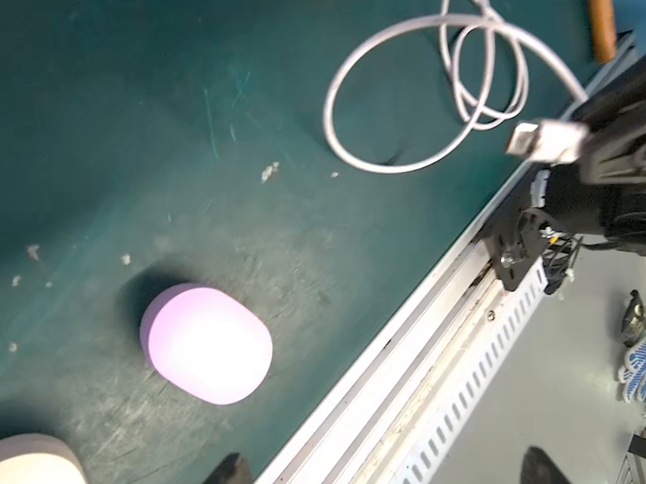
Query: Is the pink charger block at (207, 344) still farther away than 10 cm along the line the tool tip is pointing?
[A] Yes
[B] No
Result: B
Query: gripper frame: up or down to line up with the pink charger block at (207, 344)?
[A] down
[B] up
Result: A
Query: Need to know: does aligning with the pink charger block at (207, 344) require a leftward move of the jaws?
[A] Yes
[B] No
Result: A
